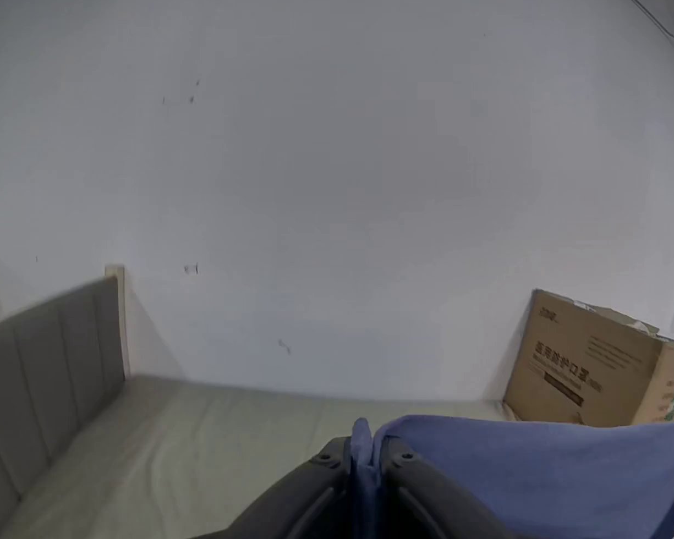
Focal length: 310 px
Seen from the camera, the surface at x=378, y=510 lies at a depth of 79 millimetres.
The estimated depth of the olive sheet at x=190, y=435 from the camera is 696 millimetres.
The depth at the surface at x=447, y=342 is 1069 millimetres.
Of the surface at x=521, y=221 and the surface at x=107, y=428, nearest the camera position is the surface at x=107, y=428.
The distance from the olive sheet at x=190, y=435 to the surface at x=447, y=342 is 898 millimetres.
